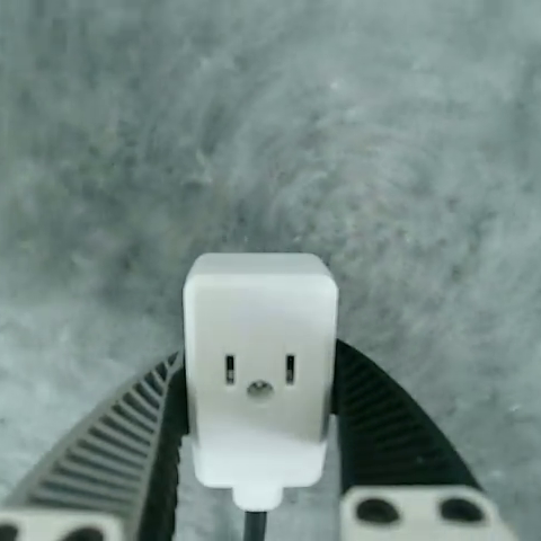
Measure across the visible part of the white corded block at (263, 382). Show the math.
True span ≈ 2.9 cm
Edge pixels: (187, 382), (331, 382)
Span in pixels = 331 - 187 = 144 px
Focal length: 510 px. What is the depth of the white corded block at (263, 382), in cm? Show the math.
Distance = focal length · true span / span in pixels = 510 · 2.9 / 144 = 10.3 cm
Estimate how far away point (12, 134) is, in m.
0.10
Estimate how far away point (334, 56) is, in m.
0.09
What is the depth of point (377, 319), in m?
0.12
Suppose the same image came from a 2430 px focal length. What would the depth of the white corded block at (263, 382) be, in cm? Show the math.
Distance = focal length · true span / span in pixels = 2430 · 2.9 / 144 = 48.9 cm
